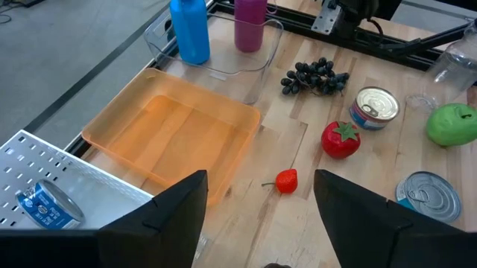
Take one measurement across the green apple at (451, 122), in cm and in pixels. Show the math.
Physical size ≈ 7.8 cm
Opposite edges: (451, 103), (451, 145)
Size in pixels = 145 - 103 = 42 px
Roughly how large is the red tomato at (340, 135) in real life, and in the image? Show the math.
Physical size ≈ 6.5 cm
Opposite edges: (340, 122), (340, 158)
Size in pixels = 158 - 122 = 36 px
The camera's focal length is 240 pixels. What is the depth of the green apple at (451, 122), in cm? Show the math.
Depth = focal length * physical size / size in pixels = 240 * 7.8 / 42 = 44.6 cm
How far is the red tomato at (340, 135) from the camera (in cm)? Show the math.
Depth = focal length * physical size / size in pixels = 240 * 6.5 / 36 = 43.3 cm
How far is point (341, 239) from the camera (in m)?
0.08
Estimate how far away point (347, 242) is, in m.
0.08
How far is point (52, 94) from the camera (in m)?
1.67
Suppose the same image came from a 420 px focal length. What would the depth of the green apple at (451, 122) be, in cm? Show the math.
Depth = focal length * physical size / size in pixels = 420 * 7.8 / 42 = 78.0 cm
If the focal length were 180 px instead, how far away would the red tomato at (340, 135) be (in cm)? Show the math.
Depth = focal length * physical size / size in pixels = 180 * 6.5 / 36 = 32.5 cm
